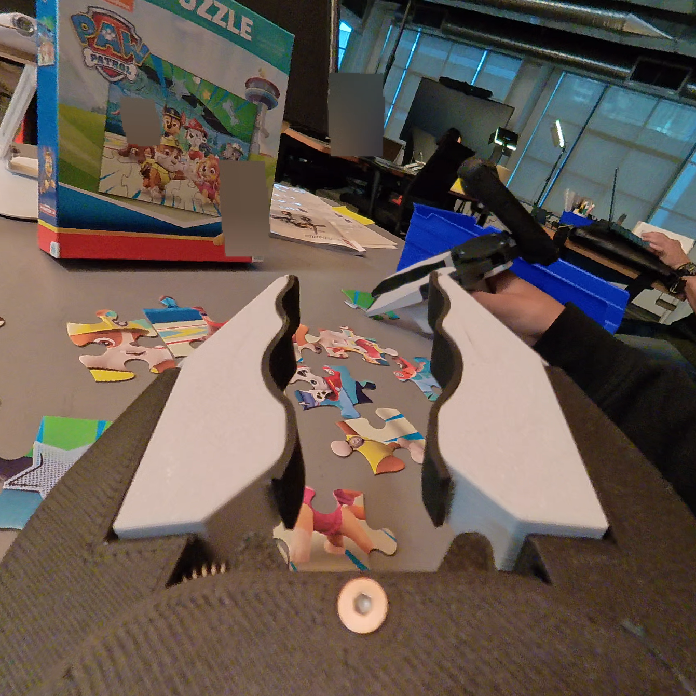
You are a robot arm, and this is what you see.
Guess how far point x=627, y=570 is from the lens.
A: 5.8 cm B: 10.1 cm
Answer:
A: 5.8 cm
Tell me which of point x=496, y=215 and point x=664, y=285 is more distant from the lens.
A: point x=664, y=285 B: point x=496, y=215
Answer:
A: point x=664, y=285
Looking at this photo, what's the depth of point x=678, y=392?
A: 55.1 cm B: 35.1 cm
Answer:
B: 35.1 cm
What's the range from the camera to point x=411, y=310?
A: 434.1 cm B: 200.5 cm C: 92.6 cm D: 42.8 cm
Answer:
D: 42.8 cm
What's the depth to point x=291, y=142?
A: 247.0 cm B: 137.6 cm
Answer:
A: 247.0 cm
If I'm looking through this camera, how far away is point x=250, y=110?
A: 17.1 cm B: 76.0 cm C: 36.1 cm
Answer:
C: 36.1 cm
